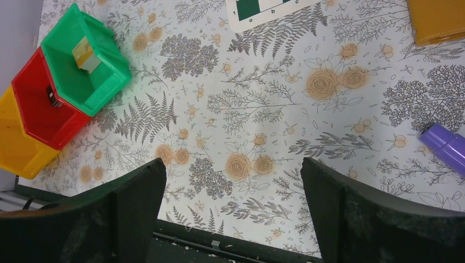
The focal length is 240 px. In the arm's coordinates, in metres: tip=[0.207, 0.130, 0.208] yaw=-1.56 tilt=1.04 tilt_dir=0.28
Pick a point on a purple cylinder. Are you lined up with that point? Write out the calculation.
Purple cylinder: at (444, 142)
Going straight down, the gripper lands at: (294, 161)
Gap right in the picture ≈ 0.163 m
Gap up in the picture ≈ 0.020 m
Picture right, in the arm's axes = (cos(yaw), sin(yaw)) = (cos(-1.56), sin(-1.56)) = (0.011, -1.000)
Picture up, in the arm's axes = (-sin(yaw), cos(yaw)) = (1.000, 0.011)
Move = gap right × picture right + gap up × picture up = 0.163 × (0.011, -1.000) + 0.020 × (1.000, 0.011) = (0.022, -0.163) m
New position = tip + move = (0.207, 0.130) + (0.022, -0.163) = (0.229, -0.033) m
Length of the move = √(0.022² + (-0.163)²) = 0.164 m
Lined up (within 0.02 m)? 0.164 ≥ 0.02, so no
